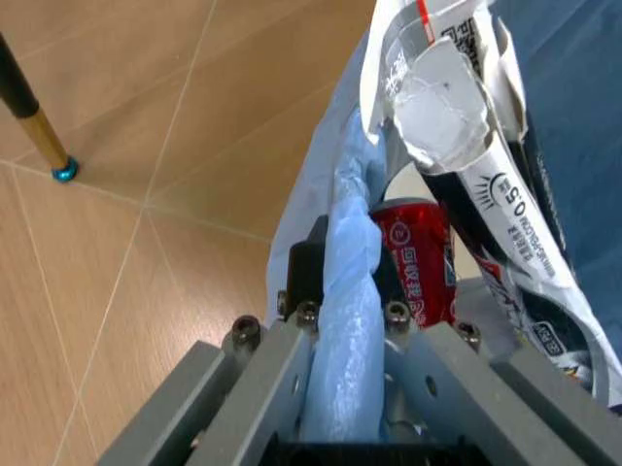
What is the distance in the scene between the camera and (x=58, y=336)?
39.2cm

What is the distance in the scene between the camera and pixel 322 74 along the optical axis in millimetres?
535

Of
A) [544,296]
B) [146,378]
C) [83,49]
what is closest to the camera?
[544,296]

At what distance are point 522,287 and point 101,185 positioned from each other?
512 mm

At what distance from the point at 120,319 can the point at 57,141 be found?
194 mm

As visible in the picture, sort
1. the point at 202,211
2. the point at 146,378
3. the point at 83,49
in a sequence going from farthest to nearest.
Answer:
the point at 83,49
the point at 202,211
the point at 146,378

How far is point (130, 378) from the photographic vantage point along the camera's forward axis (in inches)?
15.21

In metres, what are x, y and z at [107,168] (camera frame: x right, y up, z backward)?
(-0.298, 0.073, -0.458)

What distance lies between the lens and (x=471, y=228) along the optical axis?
9.0 centimetres

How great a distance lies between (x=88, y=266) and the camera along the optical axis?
418 mm

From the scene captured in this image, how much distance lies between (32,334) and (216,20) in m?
0.446

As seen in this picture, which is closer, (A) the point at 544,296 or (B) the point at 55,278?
(A) the point at 544,296

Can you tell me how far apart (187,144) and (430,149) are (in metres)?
0.462

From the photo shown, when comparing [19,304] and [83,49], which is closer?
[19,304]

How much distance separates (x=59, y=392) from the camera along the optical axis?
1.232ft

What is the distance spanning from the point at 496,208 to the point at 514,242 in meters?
0.013

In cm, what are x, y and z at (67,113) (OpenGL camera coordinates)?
(-37.3, 14.0, -47.9)

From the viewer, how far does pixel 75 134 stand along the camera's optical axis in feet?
1.541

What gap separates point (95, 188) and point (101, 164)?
3.0 cm

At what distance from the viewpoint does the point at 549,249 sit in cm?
9.0

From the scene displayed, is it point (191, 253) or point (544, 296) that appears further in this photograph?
point (191, 253)

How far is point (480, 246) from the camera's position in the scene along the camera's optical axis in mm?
94

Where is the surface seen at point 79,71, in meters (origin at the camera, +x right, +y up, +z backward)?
(-0.372, 0.196, -0.501)
